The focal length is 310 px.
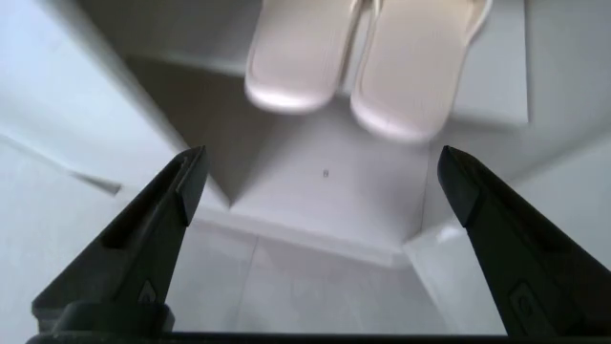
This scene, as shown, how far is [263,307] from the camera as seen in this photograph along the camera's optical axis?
464 millimetres

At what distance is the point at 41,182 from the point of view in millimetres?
555

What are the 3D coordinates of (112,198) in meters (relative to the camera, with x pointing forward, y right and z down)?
(0.535, -0.329, 0.047)

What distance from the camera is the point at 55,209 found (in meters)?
0.535

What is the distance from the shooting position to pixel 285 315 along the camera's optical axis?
45.8cm

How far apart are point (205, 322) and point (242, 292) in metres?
0.066

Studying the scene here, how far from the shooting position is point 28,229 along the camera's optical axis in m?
0.524

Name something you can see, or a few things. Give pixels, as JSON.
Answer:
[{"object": "slippers", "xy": [406, 72]}]

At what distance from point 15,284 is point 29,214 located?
0.374 feet

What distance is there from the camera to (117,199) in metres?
0.538

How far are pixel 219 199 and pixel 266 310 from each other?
183mm

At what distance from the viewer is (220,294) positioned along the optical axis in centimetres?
47.3

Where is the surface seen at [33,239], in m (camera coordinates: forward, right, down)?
(0.517, -0.450, 0.114)

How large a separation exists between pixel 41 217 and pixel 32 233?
2.8 centimetres

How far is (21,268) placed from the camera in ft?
1.637
